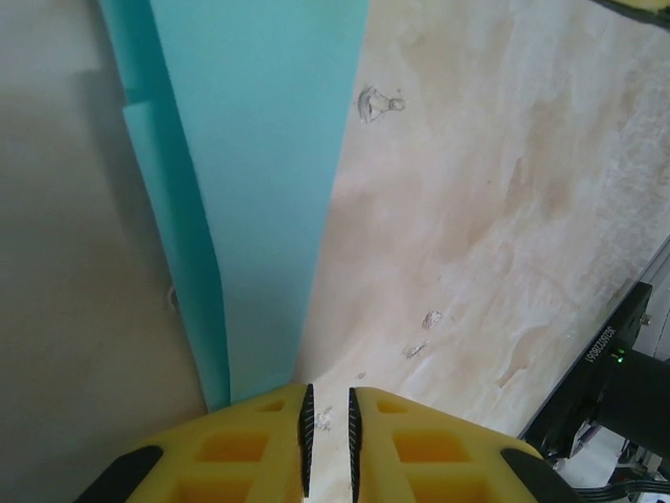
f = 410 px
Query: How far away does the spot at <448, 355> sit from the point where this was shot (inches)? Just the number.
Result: 5.7
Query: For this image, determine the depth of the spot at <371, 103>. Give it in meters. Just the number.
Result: 0.085
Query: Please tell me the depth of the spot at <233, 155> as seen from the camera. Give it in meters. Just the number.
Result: 0.066
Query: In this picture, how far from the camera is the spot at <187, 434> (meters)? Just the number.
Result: 0.068
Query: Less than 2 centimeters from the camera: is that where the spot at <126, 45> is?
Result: No.
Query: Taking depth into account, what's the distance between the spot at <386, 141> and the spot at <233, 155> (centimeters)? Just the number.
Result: 3.9
